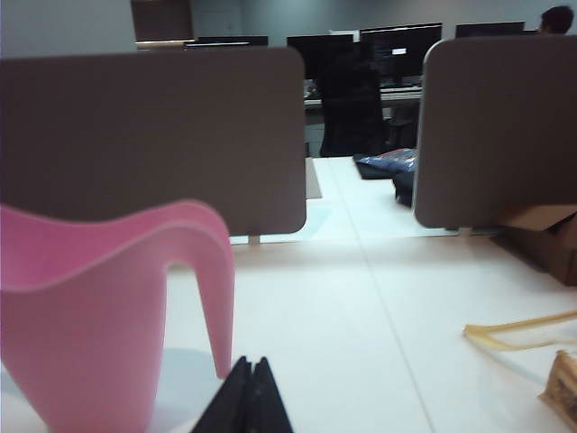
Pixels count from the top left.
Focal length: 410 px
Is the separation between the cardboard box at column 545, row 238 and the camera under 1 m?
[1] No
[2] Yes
2
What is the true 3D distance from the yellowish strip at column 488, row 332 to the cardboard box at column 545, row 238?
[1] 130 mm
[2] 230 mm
2
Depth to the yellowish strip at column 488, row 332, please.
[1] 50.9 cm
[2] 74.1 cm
1
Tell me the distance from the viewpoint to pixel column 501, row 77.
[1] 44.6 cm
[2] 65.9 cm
2
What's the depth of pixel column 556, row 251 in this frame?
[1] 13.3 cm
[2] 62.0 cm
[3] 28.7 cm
2
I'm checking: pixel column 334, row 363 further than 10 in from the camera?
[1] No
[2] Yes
2
